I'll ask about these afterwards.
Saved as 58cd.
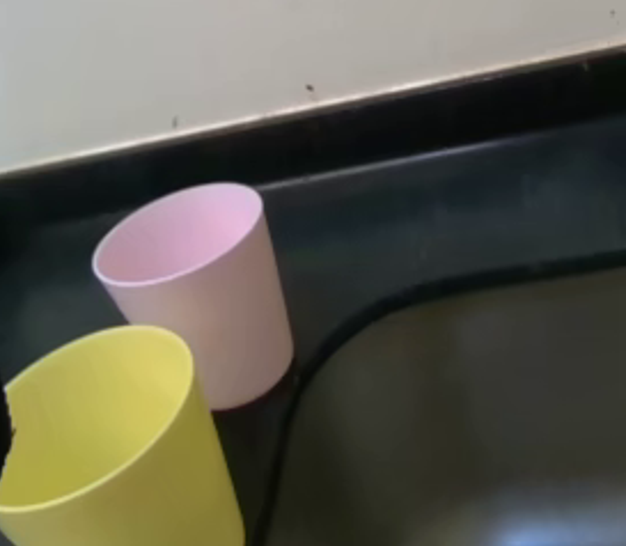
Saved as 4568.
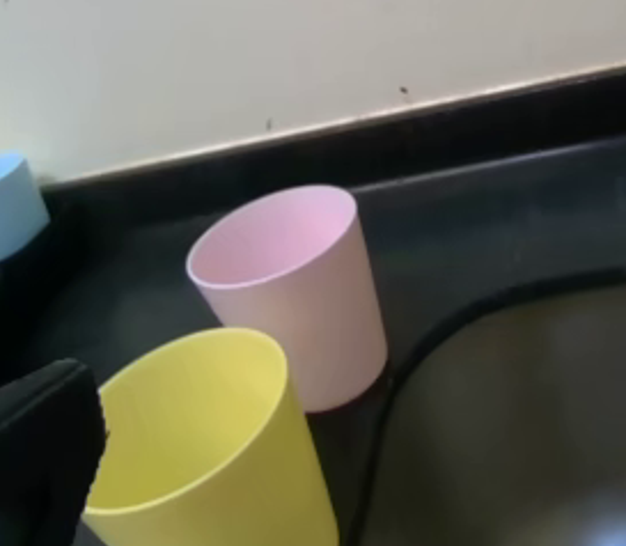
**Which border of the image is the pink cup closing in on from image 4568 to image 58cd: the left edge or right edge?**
Left edge

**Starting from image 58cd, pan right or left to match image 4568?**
Left

